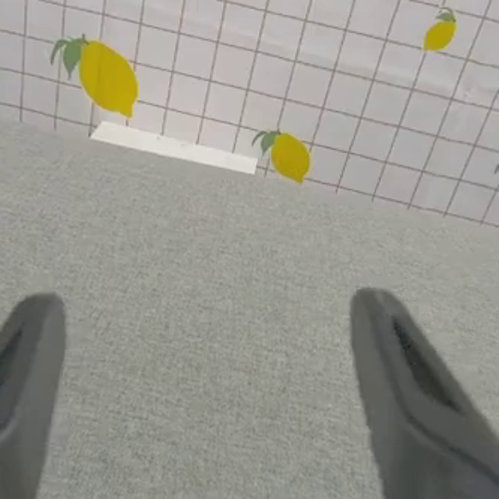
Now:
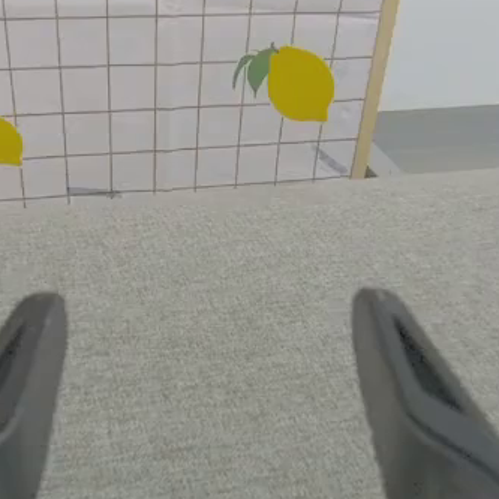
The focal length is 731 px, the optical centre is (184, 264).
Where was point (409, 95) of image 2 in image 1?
out of view
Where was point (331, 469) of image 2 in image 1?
out of view
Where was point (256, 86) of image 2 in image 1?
out of view
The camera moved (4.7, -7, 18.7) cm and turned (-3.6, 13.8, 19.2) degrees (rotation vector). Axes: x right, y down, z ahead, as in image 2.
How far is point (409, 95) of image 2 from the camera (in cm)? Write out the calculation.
In image 1: out of view, so can't triangulate
Depth ~ 104.1 cm
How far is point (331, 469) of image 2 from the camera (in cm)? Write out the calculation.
In image 1: out of view, so can't triangulate
Depth ~ 17.6 cm
